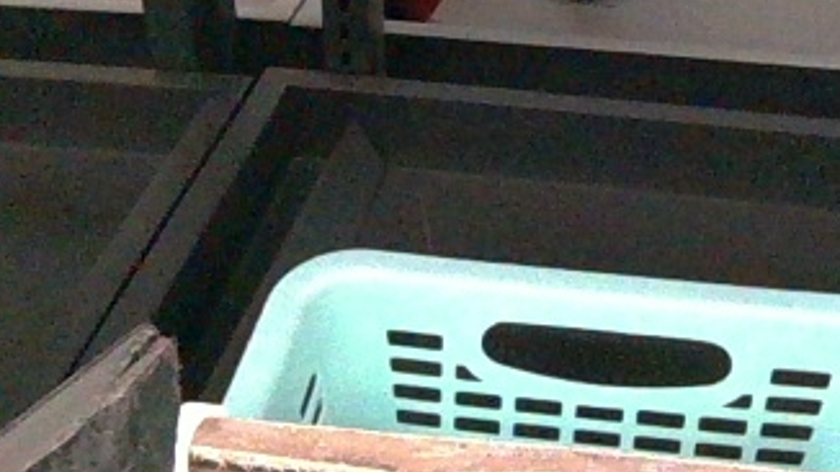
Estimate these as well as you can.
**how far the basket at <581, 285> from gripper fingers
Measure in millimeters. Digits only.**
349

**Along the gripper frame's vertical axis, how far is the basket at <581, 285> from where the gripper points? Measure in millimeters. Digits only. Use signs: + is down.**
208

